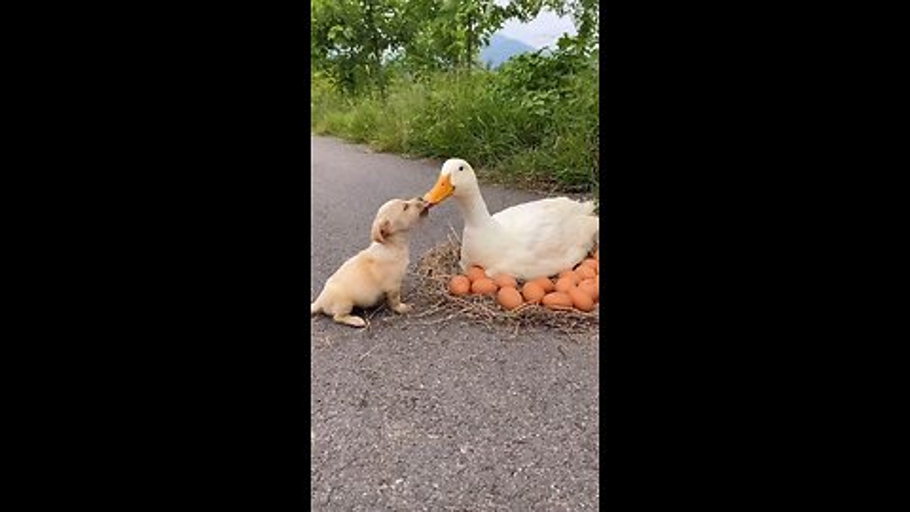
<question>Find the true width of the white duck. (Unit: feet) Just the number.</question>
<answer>0.8</answer>
